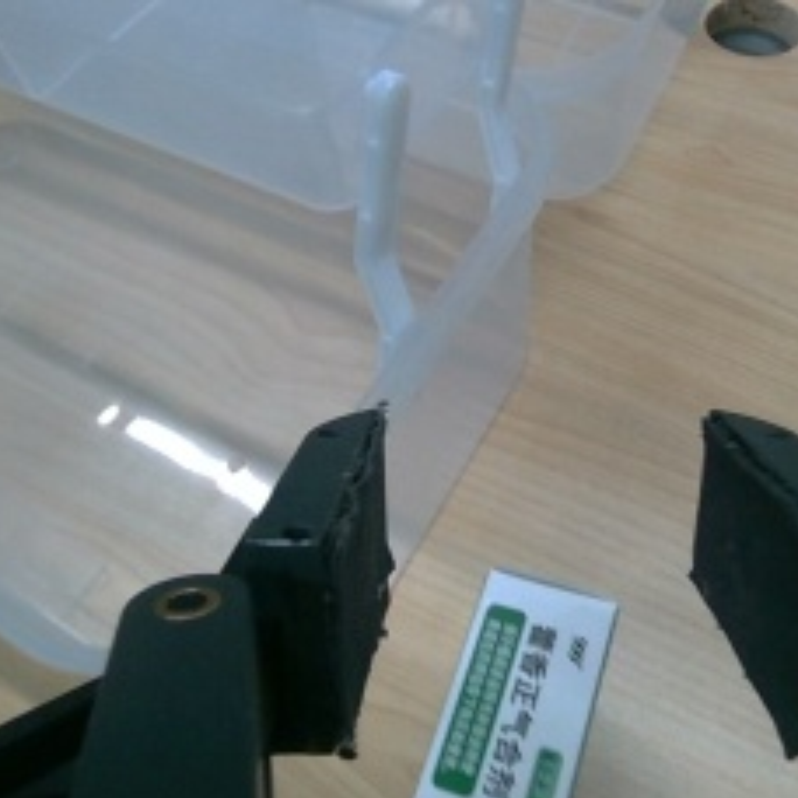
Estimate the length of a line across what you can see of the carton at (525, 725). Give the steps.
Actual size ≈ 2.7 cm
Opposite edges: (445, 702), (583, 742)
Size in pixels = √((583 - 445)² + (742 - 702)²) = 144 px
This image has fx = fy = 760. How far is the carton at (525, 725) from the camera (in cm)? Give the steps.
Depth = focal length · actual size / size in pixels = 760 · 2.7 / 144 = 14.2 cm
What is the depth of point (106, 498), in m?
0.28
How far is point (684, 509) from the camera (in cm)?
26.2
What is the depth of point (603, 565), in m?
0.25
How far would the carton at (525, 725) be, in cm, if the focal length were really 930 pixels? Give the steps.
Depth = focal length · actual size / size in pixels = 930 · 2.7 / 144 = 17.4 cm
